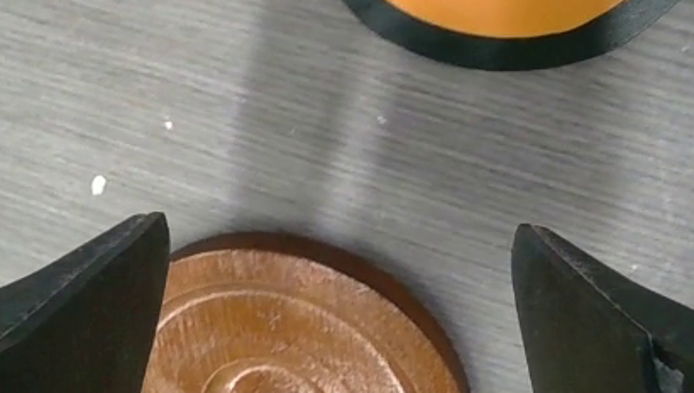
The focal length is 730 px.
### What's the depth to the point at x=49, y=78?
approx. 194 mm

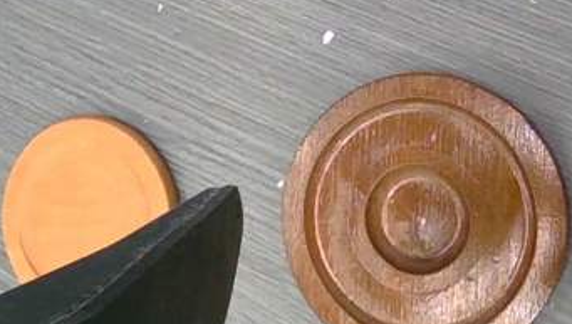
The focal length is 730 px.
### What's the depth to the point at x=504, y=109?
approx. 249 mm

